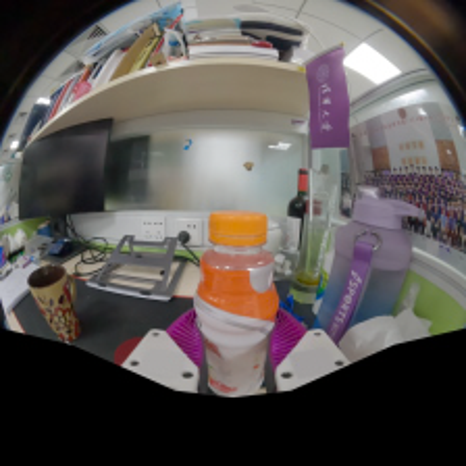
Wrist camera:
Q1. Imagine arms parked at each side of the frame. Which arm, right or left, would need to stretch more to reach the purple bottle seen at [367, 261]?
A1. left

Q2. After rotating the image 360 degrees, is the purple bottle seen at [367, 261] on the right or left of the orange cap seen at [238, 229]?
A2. right

